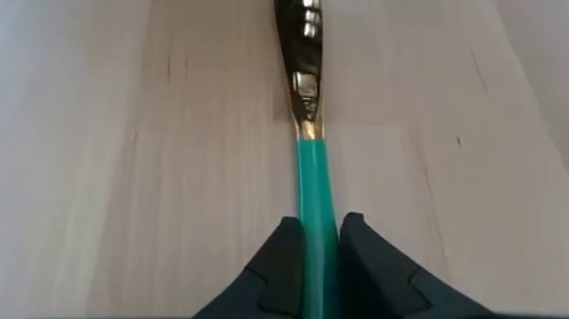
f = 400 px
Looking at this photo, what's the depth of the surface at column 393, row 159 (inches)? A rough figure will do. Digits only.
4
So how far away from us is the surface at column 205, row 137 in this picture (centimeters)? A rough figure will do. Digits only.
11
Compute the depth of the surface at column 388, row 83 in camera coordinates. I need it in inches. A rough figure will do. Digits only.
5
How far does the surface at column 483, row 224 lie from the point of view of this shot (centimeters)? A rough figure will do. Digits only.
10
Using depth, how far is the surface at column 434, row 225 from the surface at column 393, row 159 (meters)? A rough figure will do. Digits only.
0.02
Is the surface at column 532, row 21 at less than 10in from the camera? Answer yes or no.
yes
